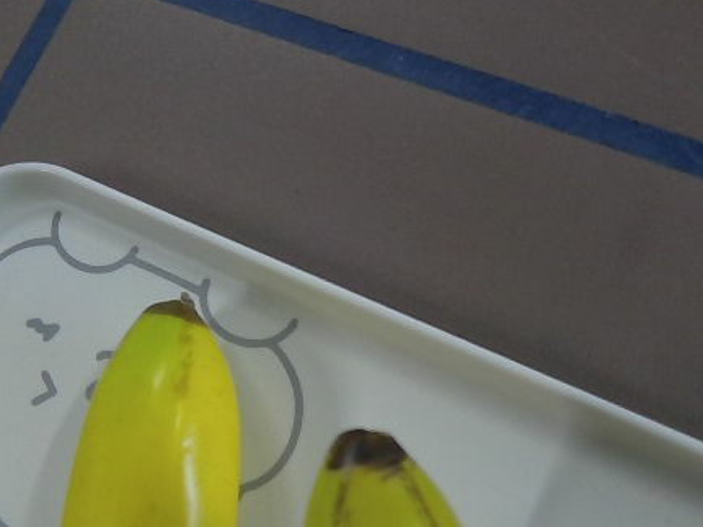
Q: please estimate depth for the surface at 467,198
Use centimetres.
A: 21.0cm
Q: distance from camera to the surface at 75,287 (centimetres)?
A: 22.4cm
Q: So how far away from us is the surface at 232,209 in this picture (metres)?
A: 0.223m
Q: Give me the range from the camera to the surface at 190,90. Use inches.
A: 9.4in
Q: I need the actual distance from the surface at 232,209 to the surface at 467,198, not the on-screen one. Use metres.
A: 0.068m
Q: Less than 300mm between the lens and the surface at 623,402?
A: yes
